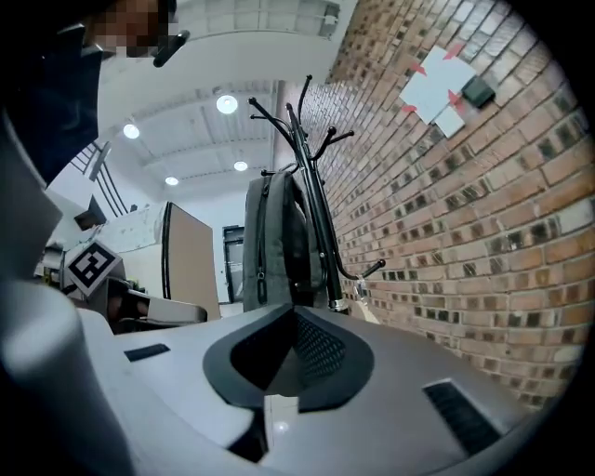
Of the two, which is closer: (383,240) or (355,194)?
(383,240)

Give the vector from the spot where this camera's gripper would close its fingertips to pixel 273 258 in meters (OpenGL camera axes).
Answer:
(-0.024, 0.021, -0.084)

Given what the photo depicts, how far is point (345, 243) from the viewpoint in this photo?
1.05 m

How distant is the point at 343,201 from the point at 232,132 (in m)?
4.72

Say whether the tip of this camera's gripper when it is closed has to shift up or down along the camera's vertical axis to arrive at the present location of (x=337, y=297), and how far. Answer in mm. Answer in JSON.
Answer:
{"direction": "down", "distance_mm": 88}

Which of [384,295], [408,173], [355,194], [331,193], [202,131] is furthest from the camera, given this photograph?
[202,131]

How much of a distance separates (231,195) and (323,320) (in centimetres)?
567.0

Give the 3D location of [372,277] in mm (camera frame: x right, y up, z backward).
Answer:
(475, -262, -791)

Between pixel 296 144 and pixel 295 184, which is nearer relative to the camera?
pixel 295 184

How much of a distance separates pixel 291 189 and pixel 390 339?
0.27 meters

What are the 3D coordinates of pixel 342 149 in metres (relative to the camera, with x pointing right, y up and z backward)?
(0.330, 0.613, -0.876)

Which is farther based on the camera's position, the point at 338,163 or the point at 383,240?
the point at 338,163

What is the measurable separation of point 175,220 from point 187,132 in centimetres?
436.5

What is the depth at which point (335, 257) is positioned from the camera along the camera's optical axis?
12.97 inches

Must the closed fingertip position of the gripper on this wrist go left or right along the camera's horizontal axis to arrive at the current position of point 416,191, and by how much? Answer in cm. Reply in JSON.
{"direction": "right", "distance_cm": 49.1}

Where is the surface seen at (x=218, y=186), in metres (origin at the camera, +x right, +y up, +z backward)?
(-3.054, 1.926, -4.912)

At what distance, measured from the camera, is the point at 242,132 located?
3764 millimetres

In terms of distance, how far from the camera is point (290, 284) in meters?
0.19

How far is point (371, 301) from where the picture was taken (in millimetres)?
812

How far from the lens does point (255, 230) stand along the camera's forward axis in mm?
205

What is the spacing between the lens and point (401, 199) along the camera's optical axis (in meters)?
0.53

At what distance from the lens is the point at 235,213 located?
4832mm

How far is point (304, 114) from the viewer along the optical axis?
137.6 centimetres

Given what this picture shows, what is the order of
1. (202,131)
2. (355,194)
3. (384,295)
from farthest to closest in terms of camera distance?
1. (202,131)
2. (355,194)
3. (384,295)

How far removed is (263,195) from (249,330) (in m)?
0.23

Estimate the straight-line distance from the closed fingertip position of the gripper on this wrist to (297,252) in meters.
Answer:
0.14

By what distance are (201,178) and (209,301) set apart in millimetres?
5387
